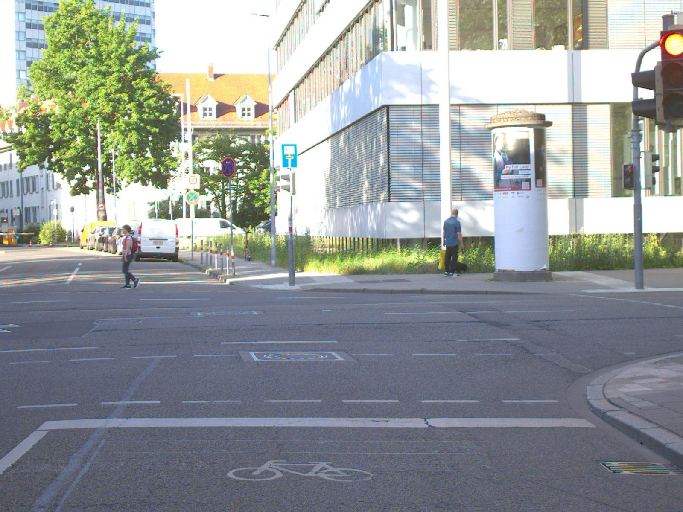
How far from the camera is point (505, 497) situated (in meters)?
8.54

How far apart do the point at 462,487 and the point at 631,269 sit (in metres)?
31.5

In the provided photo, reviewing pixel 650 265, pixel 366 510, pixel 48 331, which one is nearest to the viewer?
pixel 366 510

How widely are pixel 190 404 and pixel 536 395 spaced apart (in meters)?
3.21

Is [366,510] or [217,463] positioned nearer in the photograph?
[366,510]

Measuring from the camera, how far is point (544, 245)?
119 ft

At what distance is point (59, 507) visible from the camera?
26.5 feet

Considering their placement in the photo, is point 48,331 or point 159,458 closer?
point 159,458

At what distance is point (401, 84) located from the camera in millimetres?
46868

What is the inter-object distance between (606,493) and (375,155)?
147 ft

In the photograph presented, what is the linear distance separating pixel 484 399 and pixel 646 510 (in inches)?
199

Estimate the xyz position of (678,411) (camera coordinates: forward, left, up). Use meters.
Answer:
(11.84, -2.73, -1.25)

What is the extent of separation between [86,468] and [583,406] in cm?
510

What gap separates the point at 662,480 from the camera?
30.6 feet

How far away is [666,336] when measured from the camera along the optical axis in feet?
63.5

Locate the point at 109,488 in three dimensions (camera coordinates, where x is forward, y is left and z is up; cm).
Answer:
(874, 139, -138)

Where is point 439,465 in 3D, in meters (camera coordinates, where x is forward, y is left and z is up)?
(9.60, -0.64, -1.37)

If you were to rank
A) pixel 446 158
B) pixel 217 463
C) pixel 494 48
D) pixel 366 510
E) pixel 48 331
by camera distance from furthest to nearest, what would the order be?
pixel 494 48 → pixel 446 158 → pixel 48 331 → pixel 217 463 → pixel 366 510

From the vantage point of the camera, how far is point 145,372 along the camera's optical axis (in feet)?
49.8

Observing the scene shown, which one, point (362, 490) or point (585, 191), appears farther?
point (585, 191)

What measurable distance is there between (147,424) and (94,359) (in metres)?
5.66

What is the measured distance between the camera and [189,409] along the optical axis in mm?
12237

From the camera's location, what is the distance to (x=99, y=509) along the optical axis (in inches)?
317
